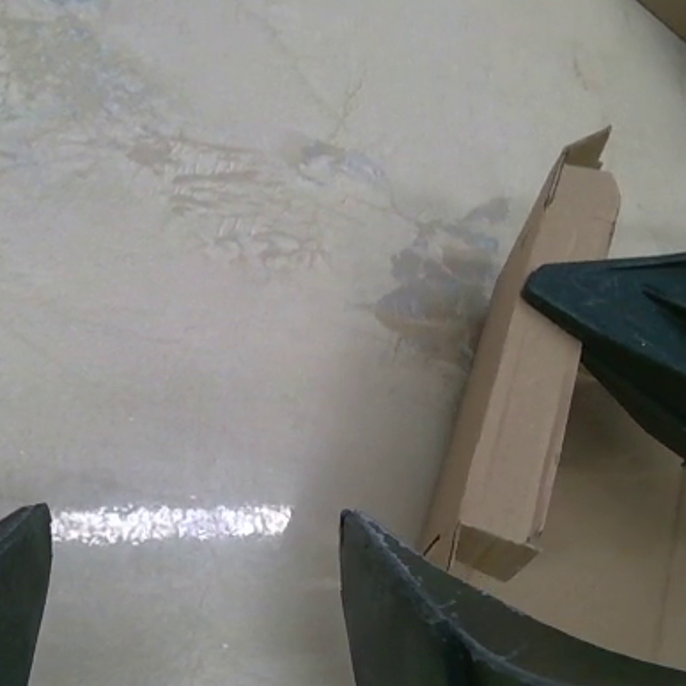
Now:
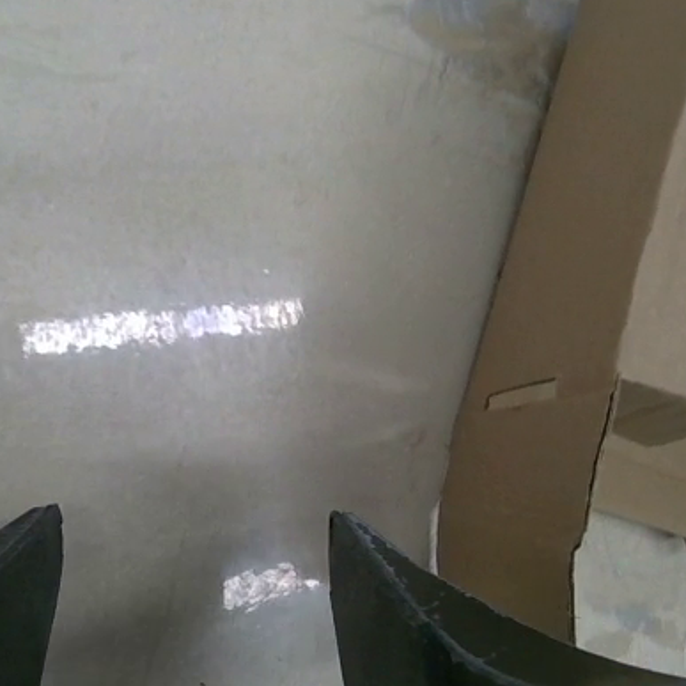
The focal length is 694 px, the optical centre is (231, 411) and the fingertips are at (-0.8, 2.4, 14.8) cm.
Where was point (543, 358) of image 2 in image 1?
[439, 526]
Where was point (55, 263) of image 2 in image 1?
[131, 455]
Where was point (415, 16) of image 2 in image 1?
[379, 311]
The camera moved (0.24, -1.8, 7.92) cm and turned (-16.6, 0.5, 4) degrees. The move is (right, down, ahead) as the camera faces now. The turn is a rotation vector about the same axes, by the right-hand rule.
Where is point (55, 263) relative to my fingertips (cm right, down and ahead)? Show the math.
In image 1: (131, 455)
Lens distortion: small
With the camera's turn undone = (131, 455) rotated by (16.6, -0.5, -4) degrees = (119, 259)
Shift in x = 119 - 55 = 64 px
Pixels from centre = 119 - 231 = -112 px
Depth = (focal length × move right - pixels from centre × move ahead) / shift = (694 × 0.24 - (-112) × 7.92) / 64 = (166.56 - (-887.04)) / 64 = 1053.6 / 64 = 16.5 cm
Right of the camera = (x - centre x) × depth / focal length = (55 - 231) × 16.5 / 694 = -4.2 cm
Down from the camera = (y - centre y) × depth / focal length = (263 - 411) × 16.5 / 694 = -3.5 cm
From the fingertips = (right, down, depth) - fingertips = (-4.2, -3.5, 16.5) - (-0.8, 2.4, 14.8) = (-3.4, -5.9, 1.7) cm
If I closed now, would that point be between the fingertips? no
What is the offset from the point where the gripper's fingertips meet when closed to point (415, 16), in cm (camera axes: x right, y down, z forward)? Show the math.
In image 1: (379, 311)
Lens distortion: too large to triangulate
Estimated depth ≈ 20.5 cm
Right of the camera = (x - centre x) × depth / focal length = (415 - 231) × 20.5 / 694 = 5.4 cm
Down from the camera = (y - centre y) × depth / focal length = (16 - 411) × 20.5 / 694 = -11.7 cm
From the fingertips = (right, down, depth) - fingertips = (5.4, -11.7, 20.5) - (-0.8, 2.4, 14.8) = (6.2, -14.1, 5.7) cm
If I closed now, would that point be between the fingertips? no
